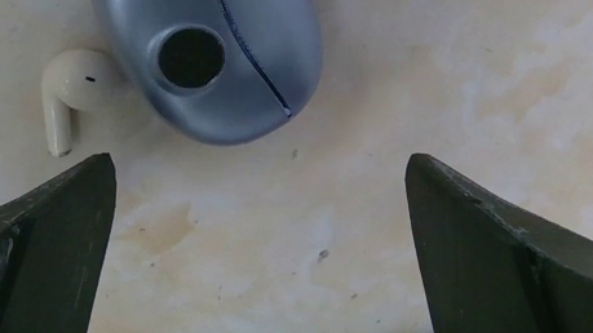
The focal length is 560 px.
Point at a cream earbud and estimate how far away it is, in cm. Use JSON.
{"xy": [83, 79], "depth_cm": 14.4}
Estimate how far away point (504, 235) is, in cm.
9.0
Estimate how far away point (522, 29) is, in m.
0.182
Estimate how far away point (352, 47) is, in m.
0.167
